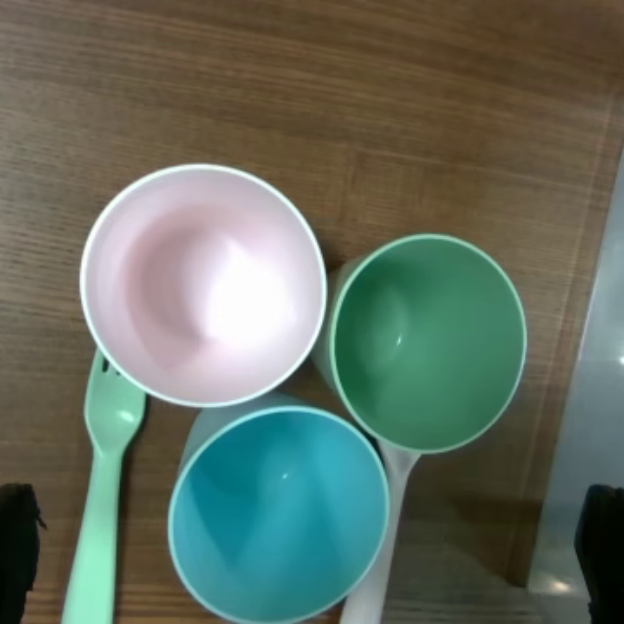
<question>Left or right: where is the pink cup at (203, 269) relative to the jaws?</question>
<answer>Left</answer>
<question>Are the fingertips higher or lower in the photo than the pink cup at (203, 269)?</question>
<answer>Lower</answer>
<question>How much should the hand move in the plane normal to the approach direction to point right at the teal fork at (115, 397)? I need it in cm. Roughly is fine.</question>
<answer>Left by 9 centimetres, then down by 7 centimetres</answer>
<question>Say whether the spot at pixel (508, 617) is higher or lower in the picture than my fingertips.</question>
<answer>Lower</answer>
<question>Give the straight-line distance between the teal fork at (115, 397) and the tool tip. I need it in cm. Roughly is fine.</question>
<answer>17 centimetres</answer>
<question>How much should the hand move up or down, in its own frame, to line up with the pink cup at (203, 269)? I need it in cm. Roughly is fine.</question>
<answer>Down by 2 centimetres</answer>
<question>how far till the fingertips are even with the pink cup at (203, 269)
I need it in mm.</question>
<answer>166 millimetres</answer>
